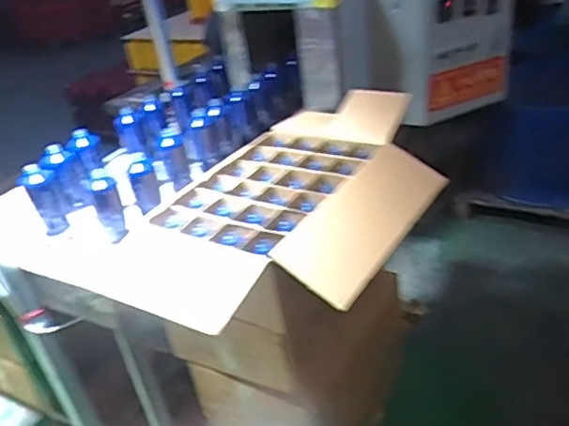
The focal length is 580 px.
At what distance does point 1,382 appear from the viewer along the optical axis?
1874 millimetres

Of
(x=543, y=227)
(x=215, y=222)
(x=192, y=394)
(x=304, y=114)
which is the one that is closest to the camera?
(x=215, y=222)

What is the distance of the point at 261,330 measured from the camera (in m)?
1.228

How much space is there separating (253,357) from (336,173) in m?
0.468

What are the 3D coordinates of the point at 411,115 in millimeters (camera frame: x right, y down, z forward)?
(462, -353, 2101)

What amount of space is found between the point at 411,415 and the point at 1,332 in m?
1.242

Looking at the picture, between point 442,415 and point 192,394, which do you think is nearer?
point 192,394

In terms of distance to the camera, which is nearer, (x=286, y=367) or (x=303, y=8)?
(x=286, y=367)

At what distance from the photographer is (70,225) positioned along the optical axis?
1523mm

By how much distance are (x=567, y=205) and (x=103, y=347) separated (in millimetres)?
1897

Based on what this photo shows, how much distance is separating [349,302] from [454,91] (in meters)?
1.266

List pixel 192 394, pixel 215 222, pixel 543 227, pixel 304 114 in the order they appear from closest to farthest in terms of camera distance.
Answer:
pixel 215 222 → pixel 192 394 → pixel 304 114 → pixel 543 227

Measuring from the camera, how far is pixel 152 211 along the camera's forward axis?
59.83 inches

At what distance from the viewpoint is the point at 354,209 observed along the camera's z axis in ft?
4.144

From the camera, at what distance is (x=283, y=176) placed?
1.407m

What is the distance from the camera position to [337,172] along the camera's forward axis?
4.588 feet

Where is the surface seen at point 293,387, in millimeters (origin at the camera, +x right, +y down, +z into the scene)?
(20, 394, 1308)

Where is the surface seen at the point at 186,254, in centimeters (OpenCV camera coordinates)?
(-20.7, 8.8, 122.3)

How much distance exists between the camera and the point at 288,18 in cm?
178.0

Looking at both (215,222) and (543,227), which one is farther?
(543,227)

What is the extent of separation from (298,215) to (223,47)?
0.955 meters

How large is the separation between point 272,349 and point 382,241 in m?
0.334

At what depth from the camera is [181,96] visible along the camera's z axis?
192.6 cm
